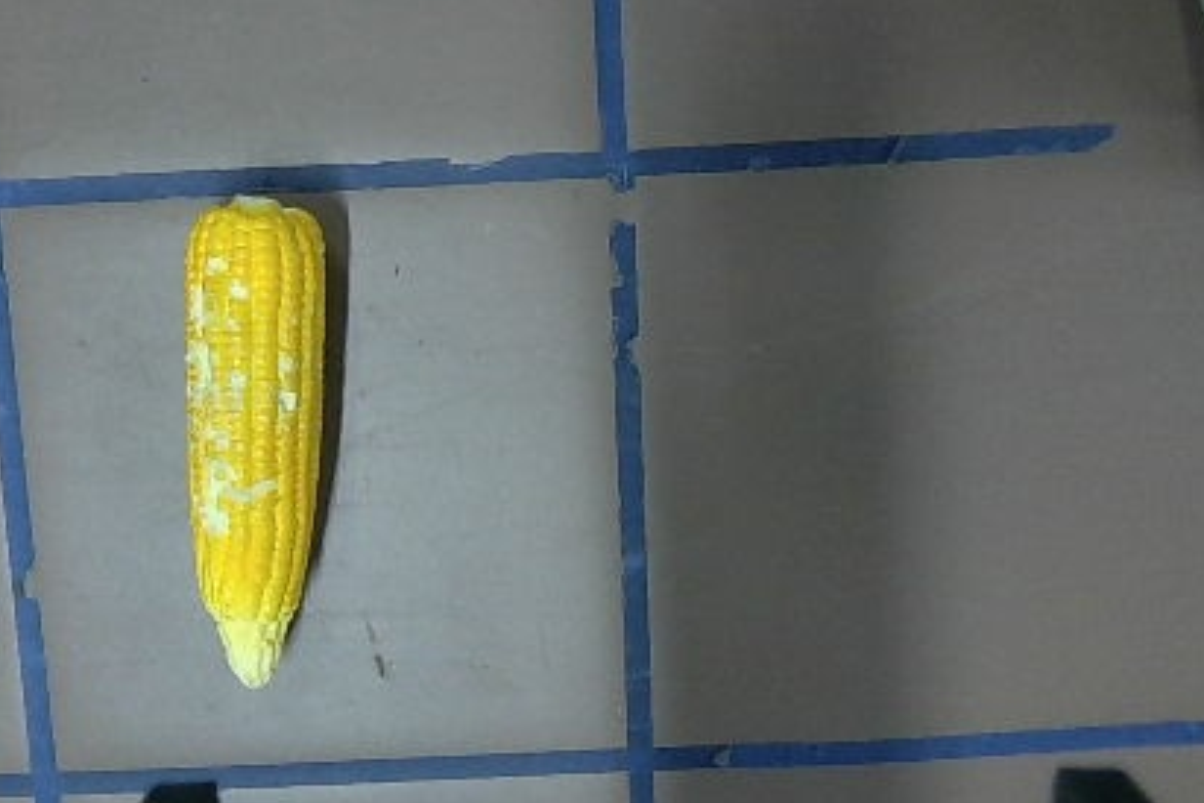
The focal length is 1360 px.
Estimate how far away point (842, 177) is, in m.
0.503
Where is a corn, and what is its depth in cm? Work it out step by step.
Location: (256, 250)
Endpoints: (254, 200), (254, 687)
Size in pixels = 687 - 200 = 487 px
Physical size ≈ 18.2 cm
Distance from the camera = focal length × physical size / size in pixels = 1360 × 18.2 / 487 = 50.8 cm
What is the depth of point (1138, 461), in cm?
52.0
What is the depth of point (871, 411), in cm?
51.7
